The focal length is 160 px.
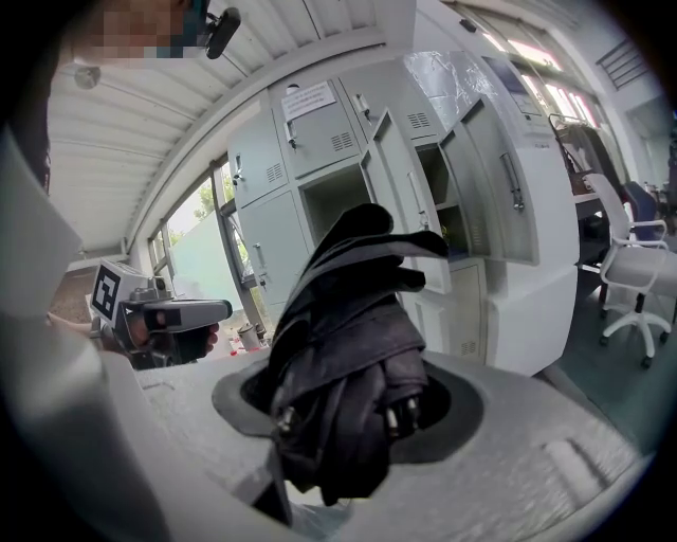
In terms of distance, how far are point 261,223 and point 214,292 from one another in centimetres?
192.7

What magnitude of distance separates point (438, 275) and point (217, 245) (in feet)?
7.299

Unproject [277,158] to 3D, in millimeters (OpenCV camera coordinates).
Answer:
(-260, -455, 564)

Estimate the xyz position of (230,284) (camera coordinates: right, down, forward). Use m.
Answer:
(-1.351, 0.203, 1.732)

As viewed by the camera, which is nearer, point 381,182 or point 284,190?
point 381,182

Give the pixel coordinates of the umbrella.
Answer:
[349,369]

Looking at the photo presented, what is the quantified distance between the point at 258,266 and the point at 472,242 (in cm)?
85.9

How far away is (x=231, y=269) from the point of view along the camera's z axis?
1544mm

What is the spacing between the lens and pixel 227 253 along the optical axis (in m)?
1.532

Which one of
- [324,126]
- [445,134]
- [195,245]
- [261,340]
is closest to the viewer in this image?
[445,134]

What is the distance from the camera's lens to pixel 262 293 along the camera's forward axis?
68.6 cm

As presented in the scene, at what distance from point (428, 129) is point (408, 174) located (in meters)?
0.353

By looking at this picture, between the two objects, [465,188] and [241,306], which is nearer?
[465,188]

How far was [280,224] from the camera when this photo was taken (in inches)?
24.00

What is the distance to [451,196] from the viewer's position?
20.24 inches

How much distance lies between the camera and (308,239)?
59.6 cm

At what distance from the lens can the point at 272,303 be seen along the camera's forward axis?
68.3 cm

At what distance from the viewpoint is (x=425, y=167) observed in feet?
1.930
